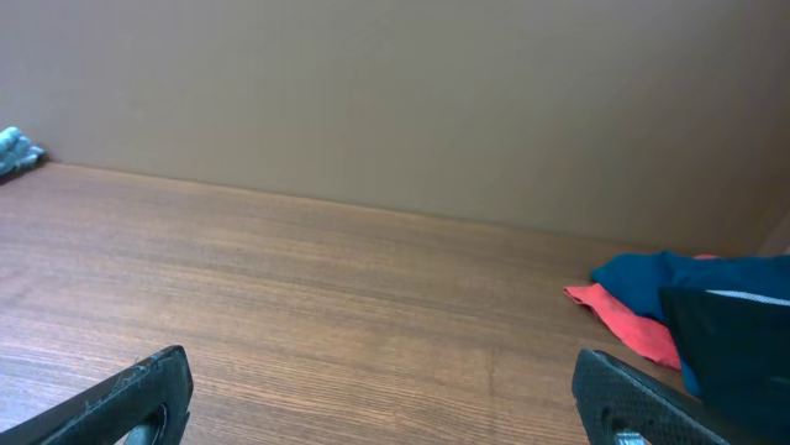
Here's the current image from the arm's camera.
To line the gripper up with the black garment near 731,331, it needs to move twelve inches to the right.
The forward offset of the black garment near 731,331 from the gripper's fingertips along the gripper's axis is eight inches.
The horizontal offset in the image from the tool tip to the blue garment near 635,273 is eleven inches to the right.
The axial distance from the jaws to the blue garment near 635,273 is twelve inches.
